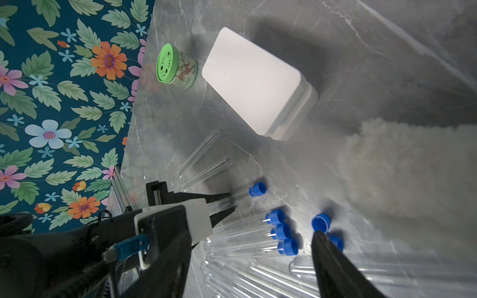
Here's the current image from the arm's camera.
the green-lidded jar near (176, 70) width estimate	8.0 centimeters
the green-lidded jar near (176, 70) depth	30.7 centimeters
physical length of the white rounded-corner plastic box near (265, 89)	14.6 centimeters
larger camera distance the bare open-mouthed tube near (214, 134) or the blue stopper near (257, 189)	The bare open-mouthed tube
